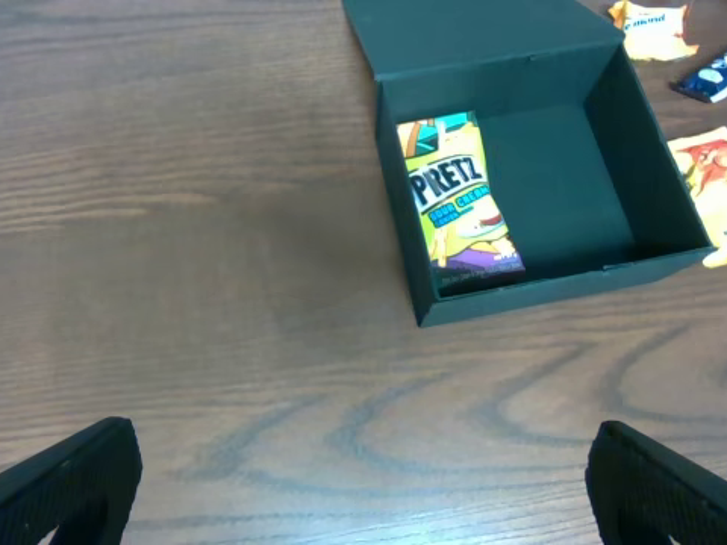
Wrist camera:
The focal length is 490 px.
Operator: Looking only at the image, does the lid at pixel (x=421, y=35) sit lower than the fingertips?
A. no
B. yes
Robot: A
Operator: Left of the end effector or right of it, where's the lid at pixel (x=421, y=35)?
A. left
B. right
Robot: B
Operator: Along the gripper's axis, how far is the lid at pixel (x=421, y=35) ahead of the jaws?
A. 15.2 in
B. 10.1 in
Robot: A
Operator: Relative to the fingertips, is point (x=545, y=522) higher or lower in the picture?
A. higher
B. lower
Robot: B
